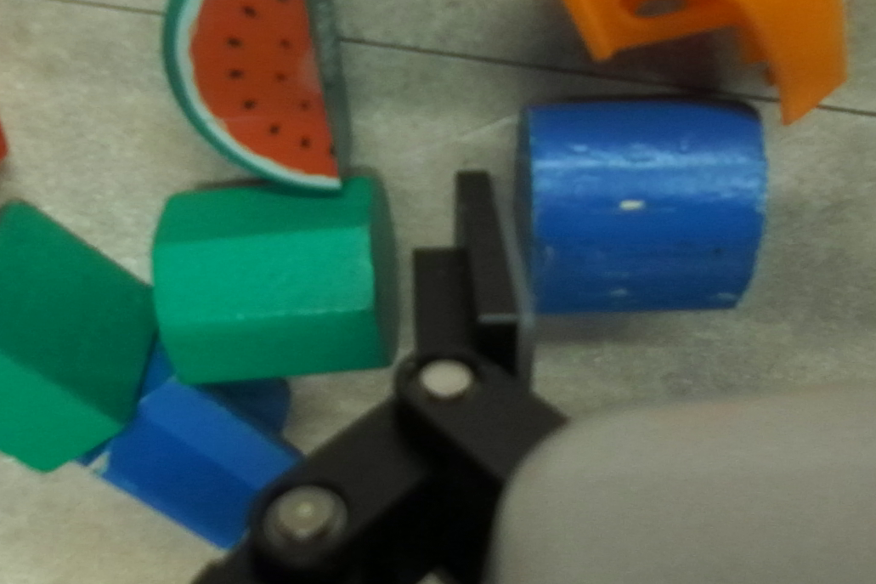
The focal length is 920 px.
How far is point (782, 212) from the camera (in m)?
0.20
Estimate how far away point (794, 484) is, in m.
0.07
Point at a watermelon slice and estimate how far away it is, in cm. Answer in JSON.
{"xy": [248, 28], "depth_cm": 14.4}
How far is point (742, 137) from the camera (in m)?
0.16
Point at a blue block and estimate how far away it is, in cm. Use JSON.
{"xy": [639, 168], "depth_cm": 15.5}
